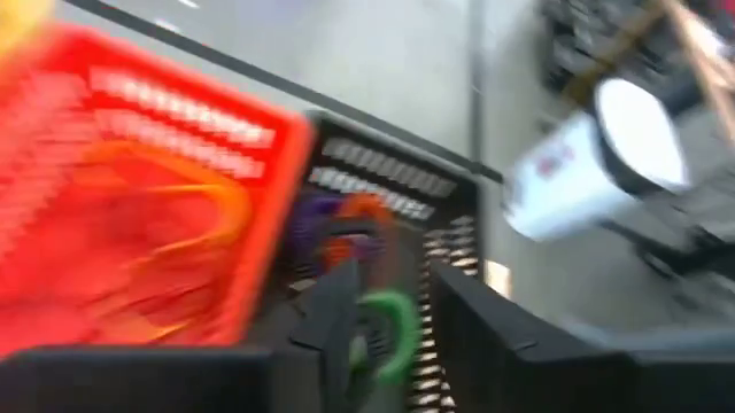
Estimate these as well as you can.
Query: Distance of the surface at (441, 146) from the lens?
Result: roughly 67.8 inches
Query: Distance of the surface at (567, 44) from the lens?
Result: roughly 87.2 inches
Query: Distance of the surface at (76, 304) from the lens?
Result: roughly 6.3 inches
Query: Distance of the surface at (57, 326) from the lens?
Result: roughly 6.1 inches
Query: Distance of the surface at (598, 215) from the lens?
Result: roughly 55.0 inches
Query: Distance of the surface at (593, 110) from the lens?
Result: roughly 52.1 inches
